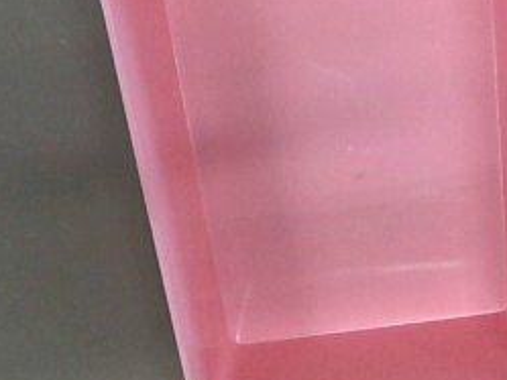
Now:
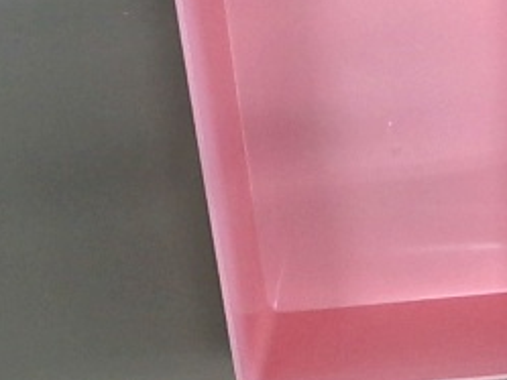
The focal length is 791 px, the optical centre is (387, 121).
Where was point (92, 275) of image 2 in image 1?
[43, 315]
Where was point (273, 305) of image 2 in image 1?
[235, 338]
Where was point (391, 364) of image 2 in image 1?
out of view
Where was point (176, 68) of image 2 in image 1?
[120, 97]
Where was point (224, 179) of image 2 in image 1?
[175, 216]
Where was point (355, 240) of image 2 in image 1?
[318, 268]
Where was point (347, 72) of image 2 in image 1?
[302, 95]
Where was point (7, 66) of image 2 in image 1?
out of view
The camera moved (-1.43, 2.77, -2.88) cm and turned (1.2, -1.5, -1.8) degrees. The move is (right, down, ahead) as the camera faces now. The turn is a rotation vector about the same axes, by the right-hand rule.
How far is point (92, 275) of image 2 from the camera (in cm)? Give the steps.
Match in image 1: (43, 315)
Lens distortion: small
With the camera's turn undone = (43, 315) rotated by (-1.2, 1.5, 1.8) degrees = (60, 320)
Shift in y = 320 − 275 = 45 px
Pixels from centre = 320 − 121 = 199 px
Depth = (focal length × move down − pixels from centre × move ahead) ÷ shift = (791 × 2.77 − 199 × (-2.88)) ÷ 45 = (2191.07 − (-573.12)) ÷ 45 = 2764.19 ÷ 45 = 61.4 cm
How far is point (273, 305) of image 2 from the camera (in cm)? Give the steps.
Match in image 1: (235, 338)
Lens distortion: small
With the camera's turn undone = (235, 338) rotated by (-1.2, 1.5, 1.8) degrees = (249, 350)
Shift in y = 350 − 305 = 45 px
Pixels from centre = 350 − 121 = 229 px
Depth = (focal length × move down − pixels from centre × move ahead) ÷ shift = (791 × 2.77 − 229 × (-2.88)) ÷ 45 = (2191.07 − (-659.52)) ÷ 45 = 2850.59 ÷ 45 = 63.3 cm
